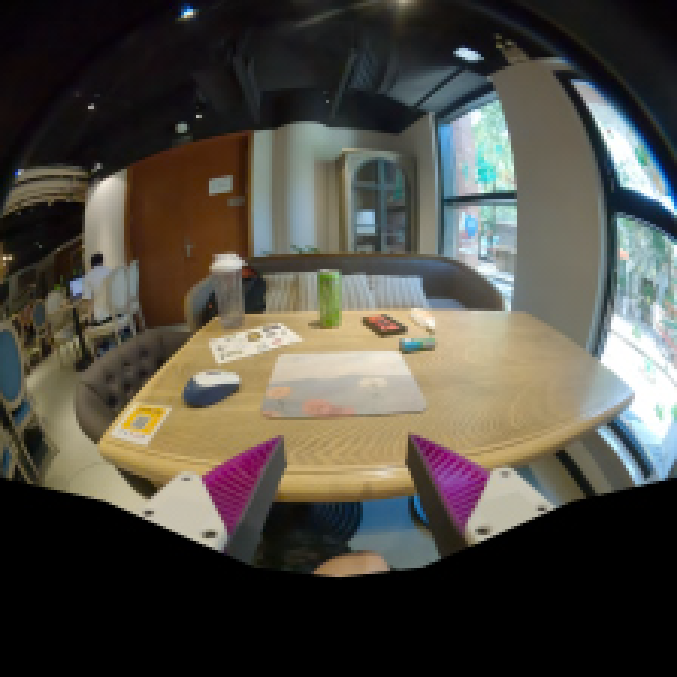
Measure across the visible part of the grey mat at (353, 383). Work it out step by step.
Actual size ≈ 25.7 cm
Opposite edges: (270, 383), (415, 383)
Size in pixels = 415 - 270 = 145 px
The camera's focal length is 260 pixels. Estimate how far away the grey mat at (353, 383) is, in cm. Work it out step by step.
Distance from the camera = focal length · actual size / size in pixels = 260 · 25.7 / 145 = 46.1 cm
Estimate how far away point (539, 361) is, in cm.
49.0
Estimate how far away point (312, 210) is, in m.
2.806
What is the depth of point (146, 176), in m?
2.301
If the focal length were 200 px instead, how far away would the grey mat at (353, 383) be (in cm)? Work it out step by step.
Distance from the camera = focal length · actual size / size in pixels = 200 · 25.7 / 145 = 35.4 cm
